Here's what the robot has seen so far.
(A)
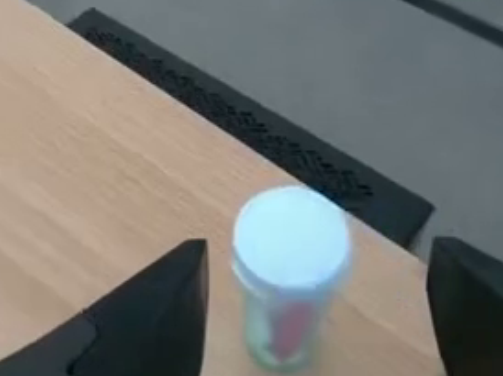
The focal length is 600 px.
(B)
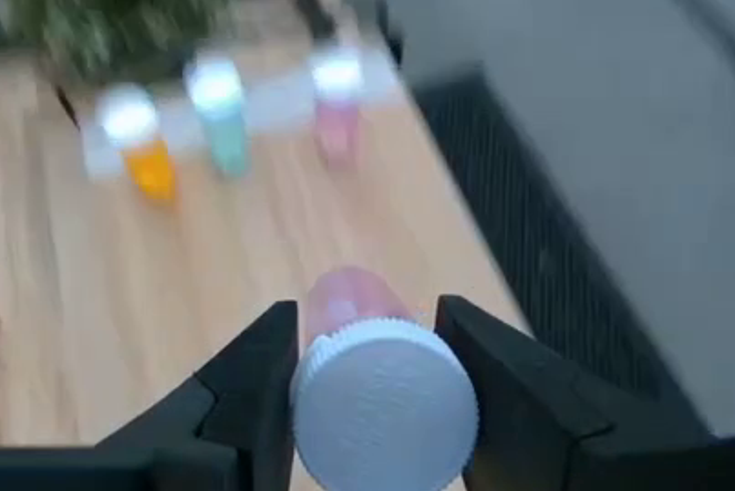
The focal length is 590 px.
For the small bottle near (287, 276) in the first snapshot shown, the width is 0.9 inches.
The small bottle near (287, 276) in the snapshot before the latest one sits 5.2 inches from the camera.
